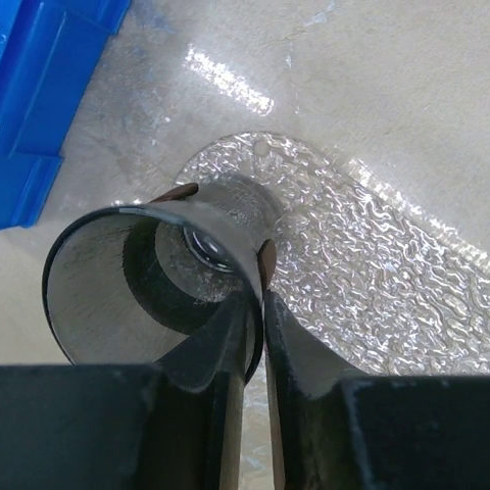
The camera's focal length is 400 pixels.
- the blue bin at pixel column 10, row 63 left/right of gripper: Left
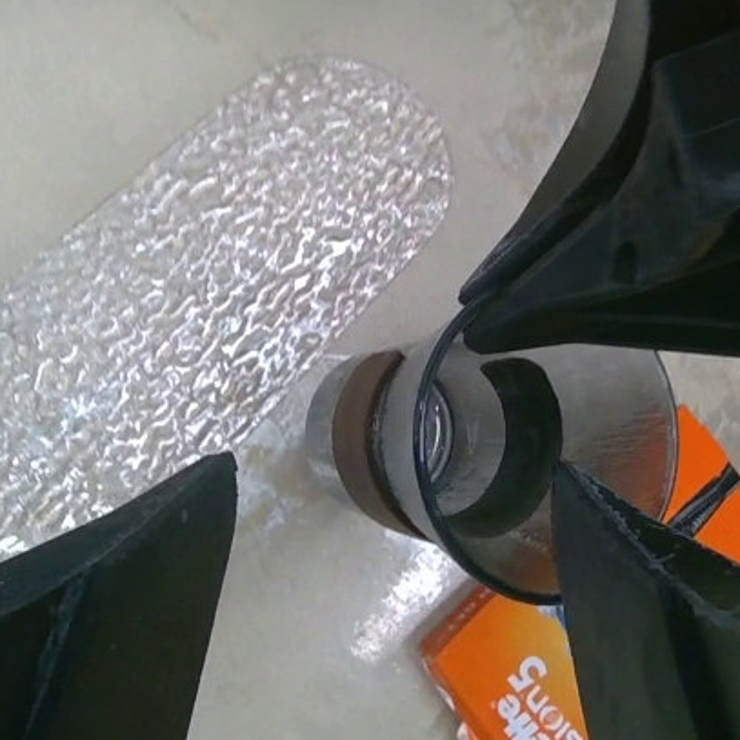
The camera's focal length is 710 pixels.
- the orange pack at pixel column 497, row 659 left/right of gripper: Right
